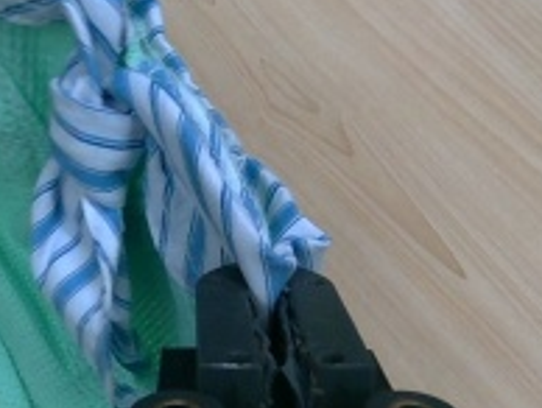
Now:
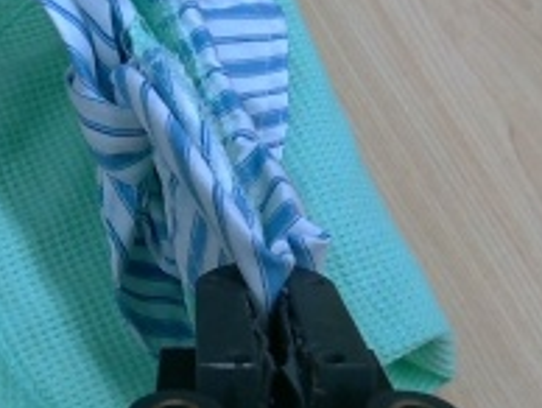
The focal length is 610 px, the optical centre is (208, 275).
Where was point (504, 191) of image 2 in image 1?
hidden
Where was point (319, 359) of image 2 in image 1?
on the gripper
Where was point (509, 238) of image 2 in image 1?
hidden
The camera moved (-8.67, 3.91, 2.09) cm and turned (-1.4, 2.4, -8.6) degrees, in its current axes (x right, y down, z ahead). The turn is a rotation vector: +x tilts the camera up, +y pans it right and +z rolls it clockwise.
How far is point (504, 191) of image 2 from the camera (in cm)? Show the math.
Match in image 1: hidden, so can't triangulate
Depth by eye ~ 21.8 cm
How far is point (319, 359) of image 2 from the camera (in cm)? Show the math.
Match in image 1: it moves with the camera, so can't triangulate
Depth by eye ~ 7.5 cm
